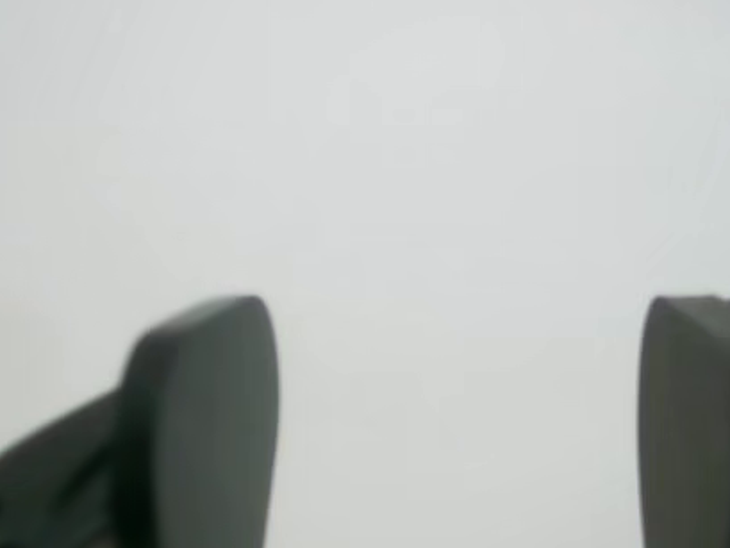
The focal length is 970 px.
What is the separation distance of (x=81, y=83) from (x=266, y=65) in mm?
50

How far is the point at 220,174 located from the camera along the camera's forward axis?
0.258m

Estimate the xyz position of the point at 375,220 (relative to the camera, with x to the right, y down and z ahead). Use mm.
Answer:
(4, -12, 246)

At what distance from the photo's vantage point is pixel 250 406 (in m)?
0.113

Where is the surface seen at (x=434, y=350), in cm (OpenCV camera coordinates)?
(1.8, 1.9, 23.7)

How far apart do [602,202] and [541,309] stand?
2.9 cm

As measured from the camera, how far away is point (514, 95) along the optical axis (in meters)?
0.241

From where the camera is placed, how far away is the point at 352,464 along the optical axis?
0.239 metres

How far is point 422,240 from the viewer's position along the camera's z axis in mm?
242

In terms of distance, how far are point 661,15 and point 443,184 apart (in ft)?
0.213

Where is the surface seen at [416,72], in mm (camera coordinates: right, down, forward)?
(14, -48, 248)

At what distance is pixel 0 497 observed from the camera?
0.284 feet

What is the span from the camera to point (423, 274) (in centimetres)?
24.1

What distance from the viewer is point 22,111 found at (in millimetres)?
273

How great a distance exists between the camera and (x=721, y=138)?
0.226m
